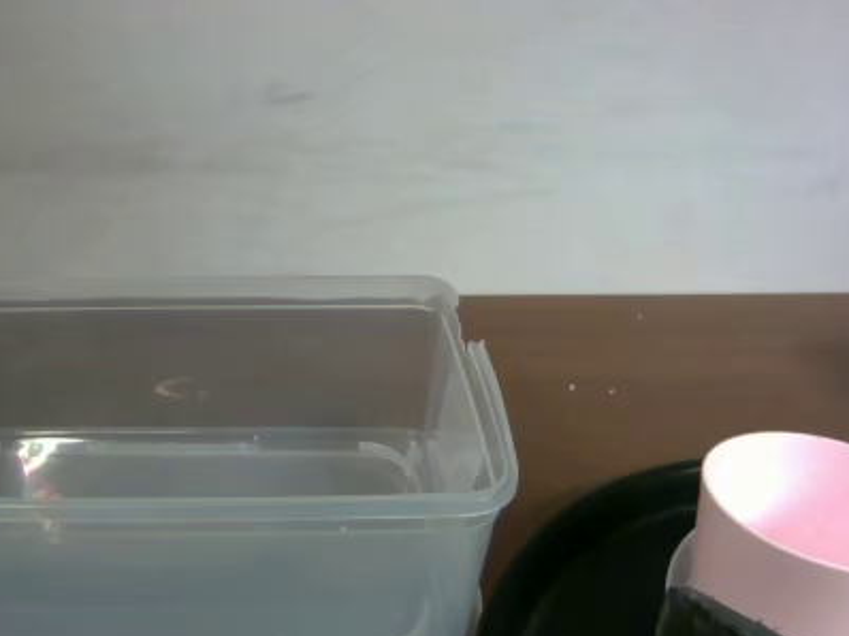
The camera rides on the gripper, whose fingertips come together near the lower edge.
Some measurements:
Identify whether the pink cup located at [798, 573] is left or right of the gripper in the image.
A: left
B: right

B

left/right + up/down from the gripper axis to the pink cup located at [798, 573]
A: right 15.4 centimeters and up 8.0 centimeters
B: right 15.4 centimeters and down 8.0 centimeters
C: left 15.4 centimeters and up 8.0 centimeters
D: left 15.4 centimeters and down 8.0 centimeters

B

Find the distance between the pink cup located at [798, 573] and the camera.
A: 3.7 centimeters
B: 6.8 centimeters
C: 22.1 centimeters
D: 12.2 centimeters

C

